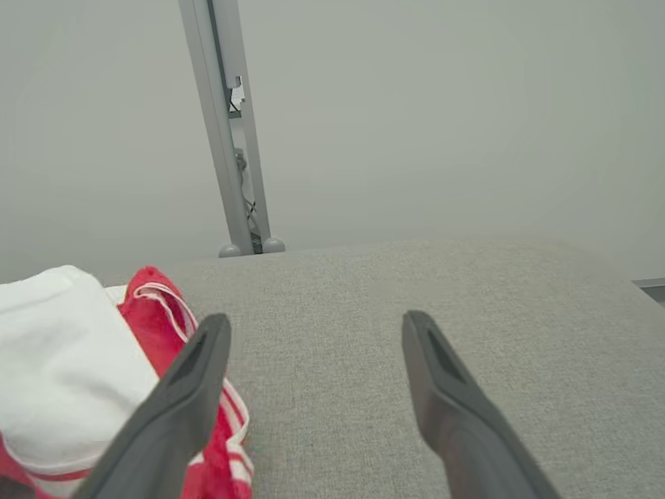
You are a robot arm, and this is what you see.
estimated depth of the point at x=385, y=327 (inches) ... 13
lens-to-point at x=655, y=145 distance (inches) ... 29
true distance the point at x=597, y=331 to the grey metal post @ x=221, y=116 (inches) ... 22
